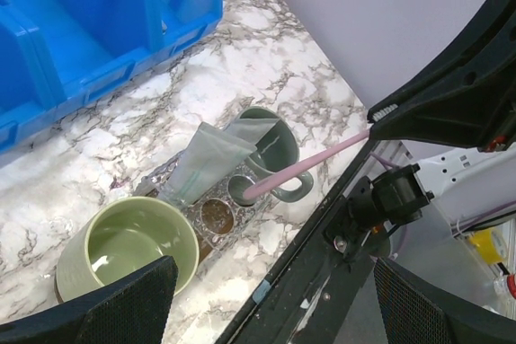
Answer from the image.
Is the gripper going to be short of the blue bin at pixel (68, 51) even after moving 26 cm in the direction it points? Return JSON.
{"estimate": true}

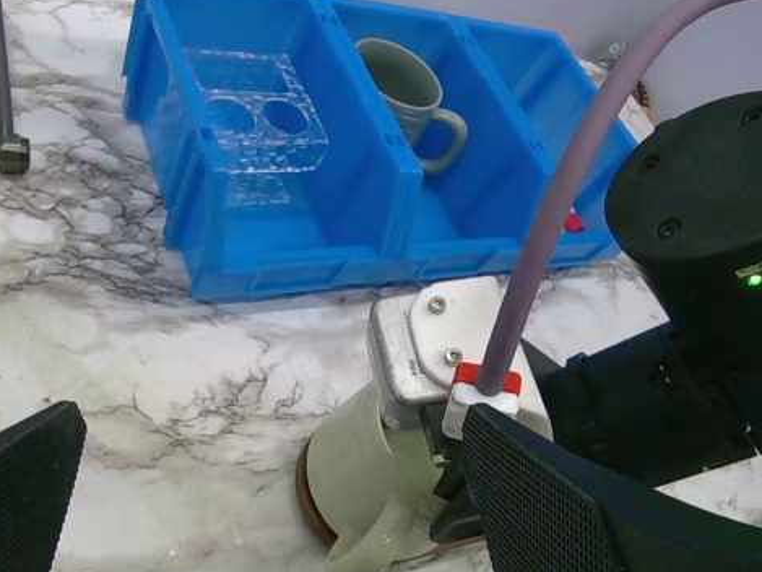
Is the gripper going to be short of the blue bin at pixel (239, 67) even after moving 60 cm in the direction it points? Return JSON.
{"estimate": false}

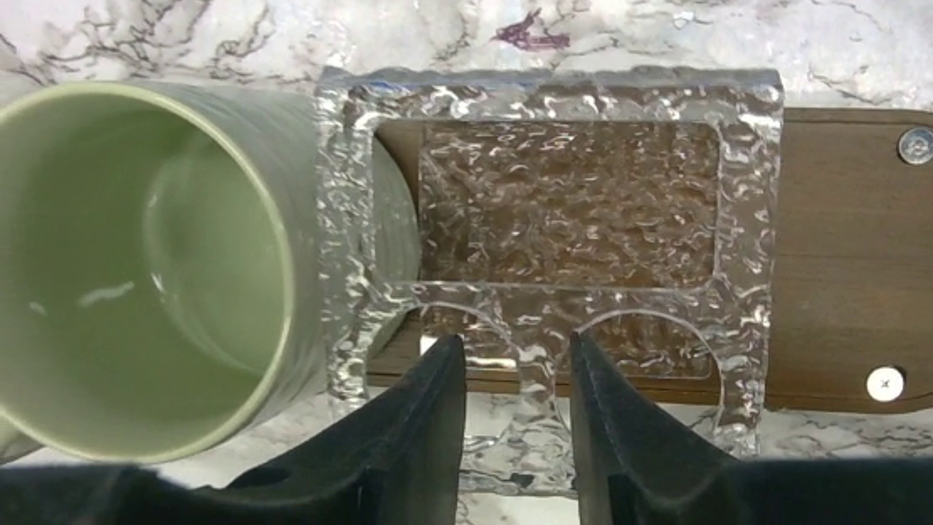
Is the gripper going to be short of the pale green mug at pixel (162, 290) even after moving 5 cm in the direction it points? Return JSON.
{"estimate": true}

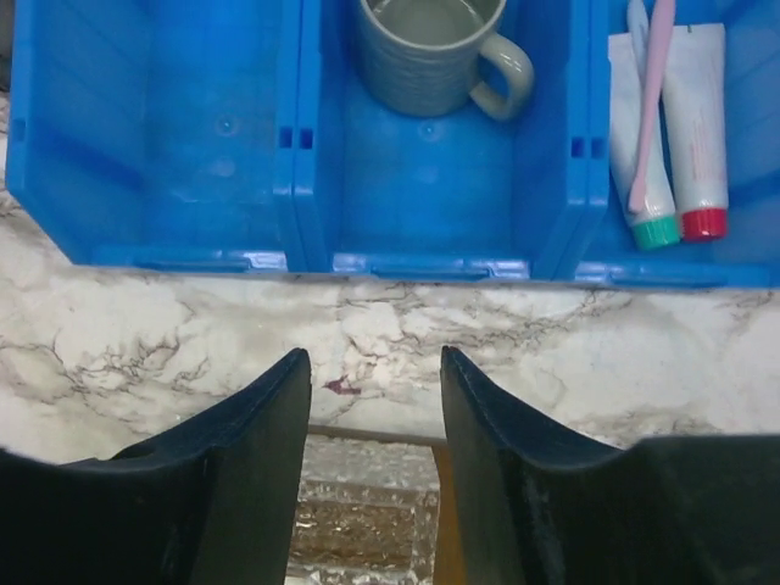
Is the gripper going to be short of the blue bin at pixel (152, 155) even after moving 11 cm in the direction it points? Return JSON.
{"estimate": true}

